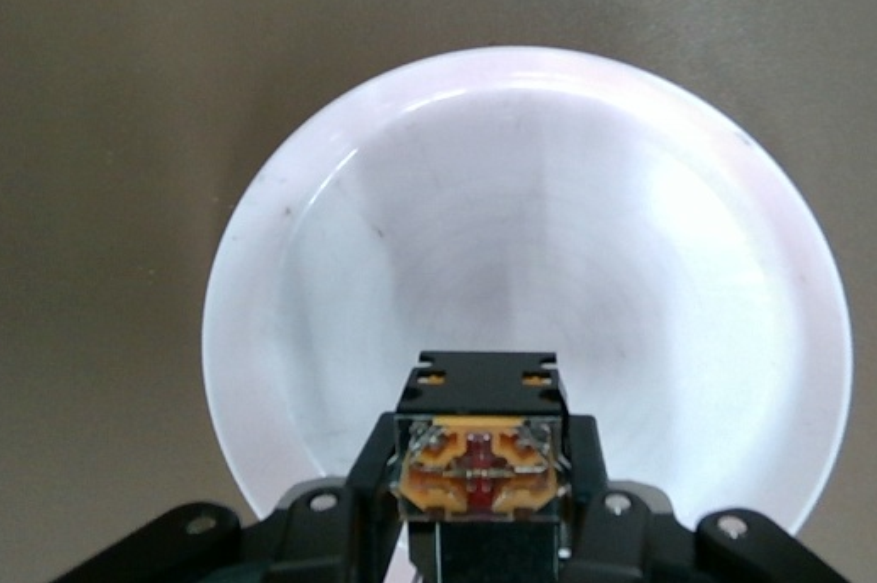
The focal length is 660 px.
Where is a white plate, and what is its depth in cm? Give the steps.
Position in the image: (499, 197)
Opposite edges: (210, 275), (843, 294)
Size in pixels = √((843 − 210)² + (294 − 275)²) = 633 px
Actual size ≈ 17.9 cm
Depth = focal length × actual size / size in pixels = 660 × 17.9 / 633 = 18.7 cm
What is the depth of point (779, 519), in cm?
19.5
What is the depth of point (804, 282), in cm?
18.6
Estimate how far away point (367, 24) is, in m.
0.188
